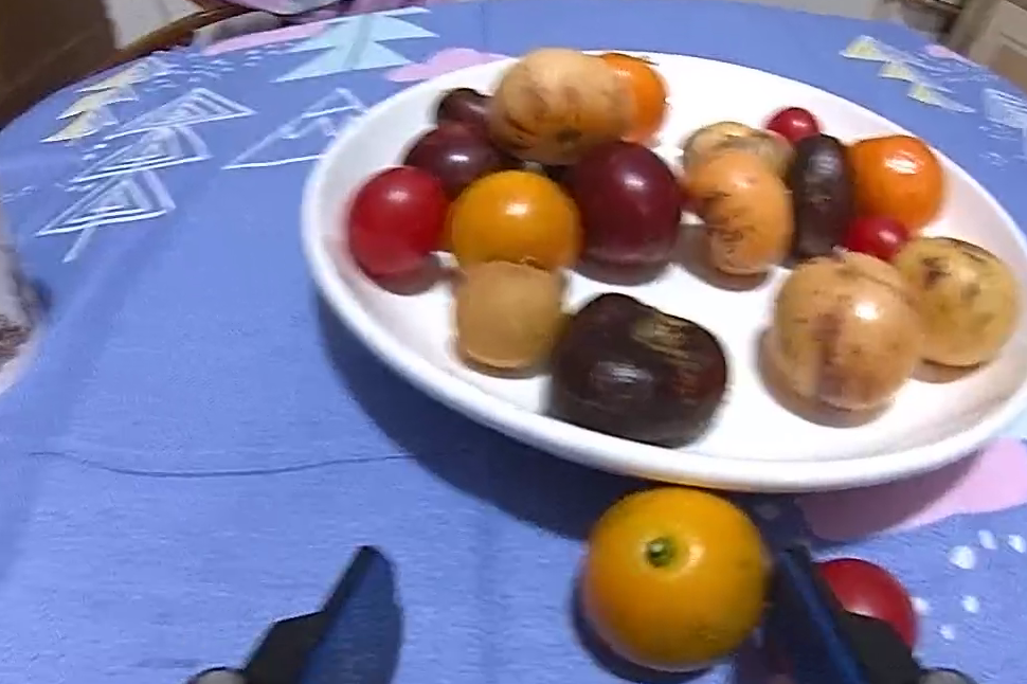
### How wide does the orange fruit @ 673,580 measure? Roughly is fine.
3 cm

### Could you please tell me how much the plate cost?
I can't tell the plate's price from the photo.

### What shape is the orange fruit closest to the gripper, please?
Roughly round

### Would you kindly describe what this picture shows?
A gripper reaches over a table with a patterned blue cloth, near a white plate holding assorted red, orange, tan and dark brown fruit-like items, with an orange fruit and a red round item lying beside the plate.

